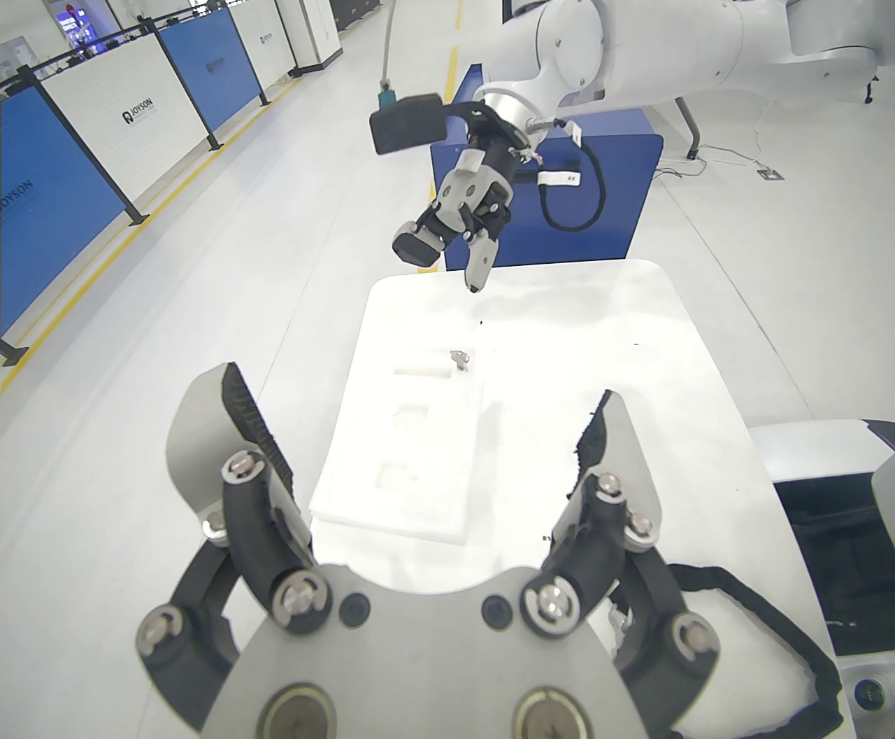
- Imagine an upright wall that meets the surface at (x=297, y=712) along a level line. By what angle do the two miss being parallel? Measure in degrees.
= 81
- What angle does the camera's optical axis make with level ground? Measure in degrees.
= 51
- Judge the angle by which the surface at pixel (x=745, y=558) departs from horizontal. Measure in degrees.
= 0
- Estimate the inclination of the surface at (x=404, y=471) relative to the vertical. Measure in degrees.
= 84
